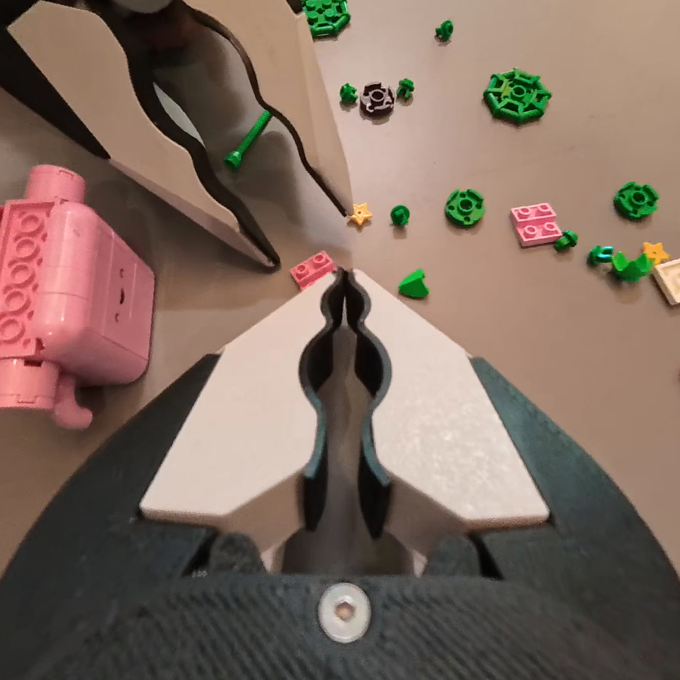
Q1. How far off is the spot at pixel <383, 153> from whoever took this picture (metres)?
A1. 0.185 m.

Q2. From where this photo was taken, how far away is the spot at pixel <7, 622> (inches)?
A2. That's 2.2 in.

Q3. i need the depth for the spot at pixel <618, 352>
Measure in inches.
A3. 6.3 in or so.

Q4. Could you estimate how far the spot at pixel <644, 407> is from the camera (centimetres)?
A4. Somewhere near 15.5 cm.

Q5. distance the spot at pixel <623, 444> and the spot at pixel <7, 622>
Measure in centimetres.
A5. Straight line: 16.9 cm.

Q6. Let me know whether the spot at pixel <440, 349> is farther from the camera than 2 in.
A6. yes

